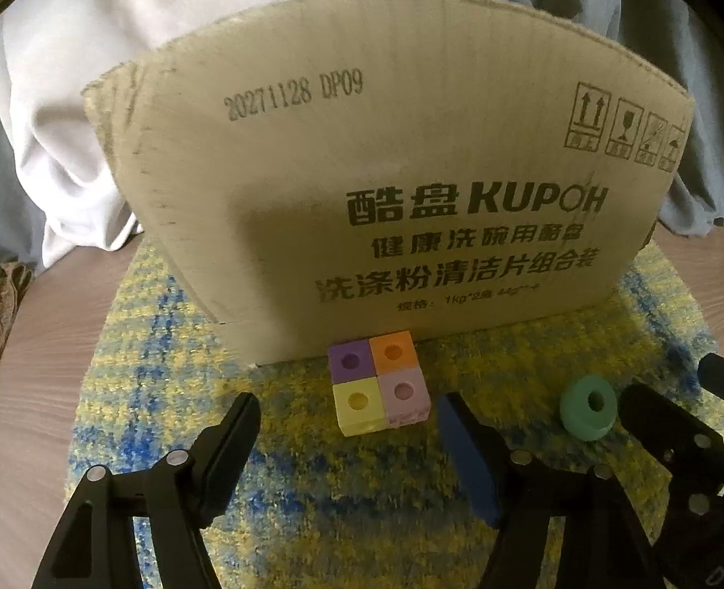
less depth (the spot at (585, 461) vs the spot at (153, 196)) - The spot at (153, 196).
the spot at (240, 174) z distance from camera - 0.072 m.
spatial distance the spot at (335, 480) to the spot at (149, 431) - 0.113 m.
measured depth of the spot at (149, 431) - 0.132 m.
lens-to-spot at (335, 480) distance - 0.116 m.
the spot at (460, 421) camera depth - 0.084 m.
depth at the spot at (472, 225) - 0.097 m.
